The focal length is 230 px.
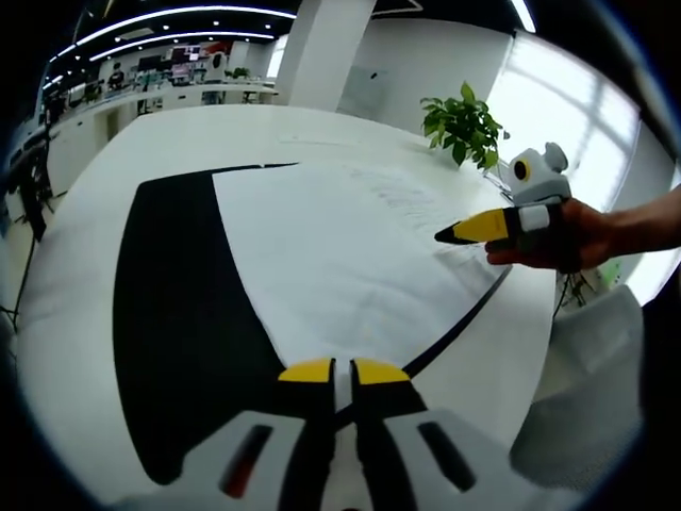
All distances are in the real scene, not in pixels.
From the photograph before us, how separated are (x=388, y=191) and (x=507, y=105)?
2524 millimetres

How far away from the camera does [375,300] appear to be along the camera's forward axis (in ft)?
0.55

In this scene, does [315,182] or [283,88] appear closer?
[315,182]

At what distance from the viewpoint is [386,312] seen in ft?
0.54

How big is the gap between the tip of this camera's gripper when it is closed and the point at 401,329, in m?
0.06

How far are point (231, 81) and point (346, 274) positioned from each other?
16.509ft

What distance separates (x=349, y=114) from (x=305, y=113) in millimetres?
2830

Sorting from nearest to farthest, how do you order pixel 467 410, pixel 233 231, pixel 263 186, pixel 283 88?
pixel 467 410
pixel 233 231
pixel 263 186
pixel 283 88

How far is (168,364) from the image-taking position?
9.0cm

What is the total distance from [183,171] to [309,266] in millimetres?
239

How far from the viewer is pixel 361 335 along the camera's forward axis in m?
0.14

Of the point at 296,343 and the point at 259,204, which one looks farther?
the point at 259,204

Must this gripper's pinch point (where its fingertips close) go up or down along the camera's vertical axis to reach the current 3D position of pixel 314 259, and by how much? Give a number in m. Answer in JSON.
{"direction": "up", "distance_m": 0.055}

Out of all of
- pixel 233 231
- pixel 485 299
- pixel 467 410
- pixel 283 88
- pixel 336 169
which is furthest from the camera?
pixel 283 88

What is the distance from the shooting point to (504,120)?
159.3 cm

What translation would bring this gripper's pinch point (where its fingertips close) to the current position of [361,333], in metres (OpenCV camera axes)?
(0.009, -0.005, 0.030)

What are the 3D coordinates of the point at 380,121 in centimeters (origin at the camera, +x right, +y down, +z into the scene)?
(52.5, -188.1, 273.7)

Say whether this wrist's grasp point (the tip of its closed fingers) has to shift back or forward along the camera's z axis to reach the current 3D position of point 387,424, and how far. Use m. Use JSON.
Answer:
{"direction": "back", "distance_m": 0.062}

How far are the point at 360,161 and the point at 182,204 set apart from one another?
34.7 cm

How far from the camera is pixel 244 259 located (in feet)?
0.54

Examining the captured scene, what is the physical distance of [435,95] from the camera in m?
2.02

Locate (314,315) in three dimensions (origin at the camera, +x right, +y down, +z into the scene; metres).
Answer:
(-0.019, 0.041, 0.147)

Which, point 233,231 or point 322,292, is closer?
point 322,292

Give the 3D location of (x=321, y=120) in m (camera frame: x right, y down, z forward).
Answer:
(-0.077, -0.487, 0.706)

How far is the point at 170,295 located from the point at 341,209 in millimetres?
194

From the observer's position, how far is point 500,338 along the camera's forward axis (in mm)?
182

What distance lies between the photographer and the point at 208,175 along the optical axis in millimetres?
245
